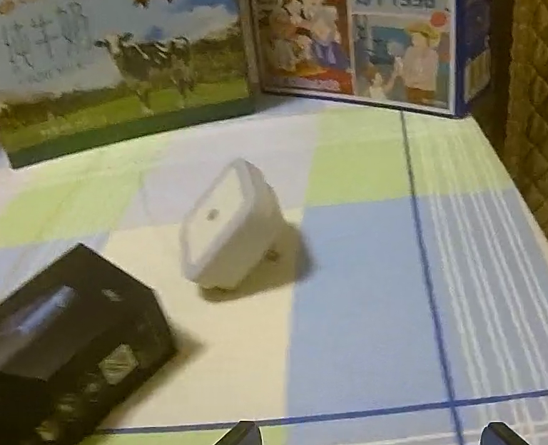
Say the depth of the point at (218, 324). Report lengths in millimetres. Approximately 289 mm.
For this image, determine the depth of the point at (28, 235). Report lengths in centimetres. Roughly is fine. Approximately 41 cm.
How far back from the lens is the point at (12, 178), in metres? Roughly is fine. Approximately 0.52 m.
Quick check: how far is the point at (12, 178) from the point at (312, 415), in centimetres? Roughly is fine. Approximately 44 cm.
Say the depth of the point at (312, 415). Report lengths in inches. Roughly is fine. Approximately 9 in.
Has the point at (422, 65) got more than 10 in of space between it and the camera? Yes.
